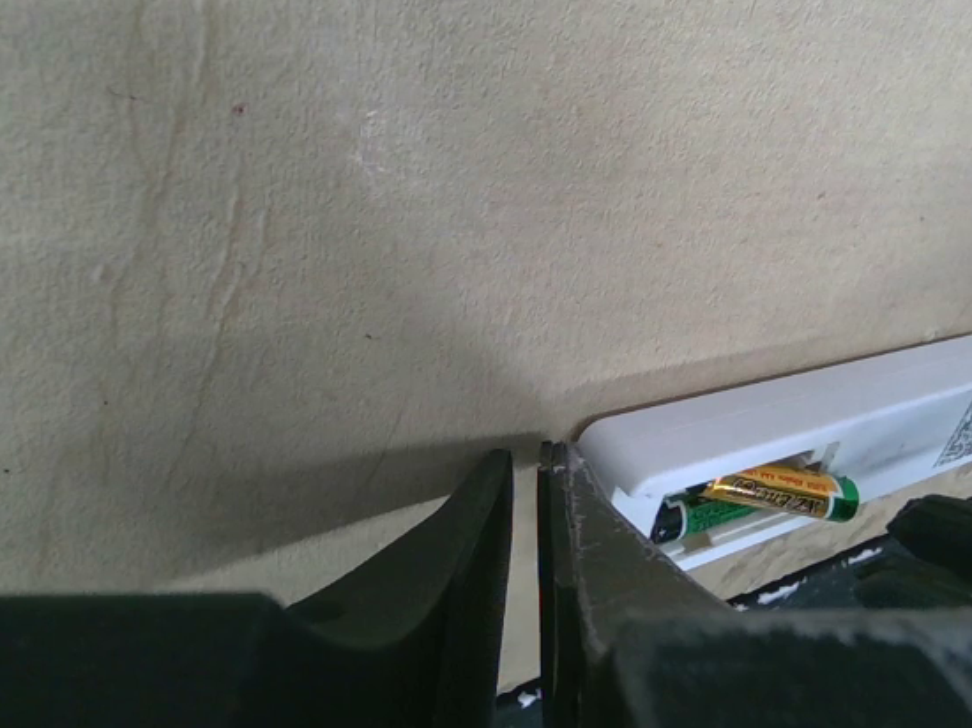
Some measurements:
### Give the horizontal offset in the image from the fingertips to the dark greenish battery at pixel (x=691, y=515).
3.3 cm to the right

